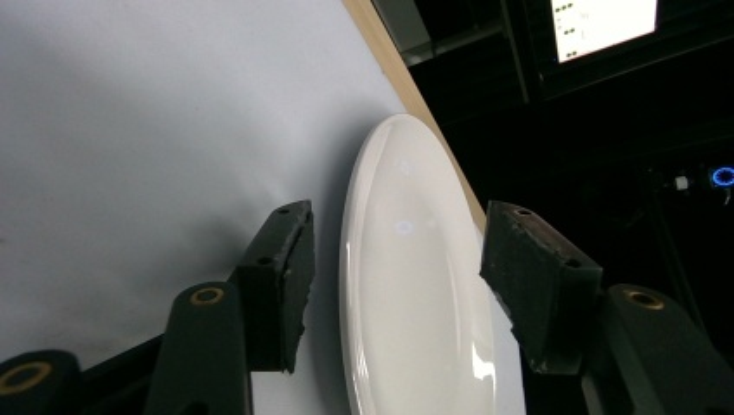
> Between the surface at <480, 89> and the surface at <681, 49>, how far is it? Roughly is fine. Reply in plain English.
It's about 69cm.
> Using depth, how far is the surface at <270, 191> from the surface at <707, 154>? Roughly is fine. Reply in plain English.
156cm
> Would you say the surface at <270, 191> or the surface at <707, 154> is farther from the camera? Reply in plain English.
the surface at <707, 154>
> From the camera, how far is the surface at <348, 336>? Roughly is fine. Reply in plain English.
The surface at <348, 336> sits about 13cm away.
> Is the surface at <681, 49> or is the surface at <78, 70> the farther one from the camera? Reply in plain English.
The surface at <681, 49>.
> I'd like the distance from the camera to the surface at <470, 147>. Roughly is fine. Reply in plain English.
150cm from the camera.
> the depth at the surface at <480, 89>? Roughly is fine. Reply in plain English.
Its depth is about 166cm.
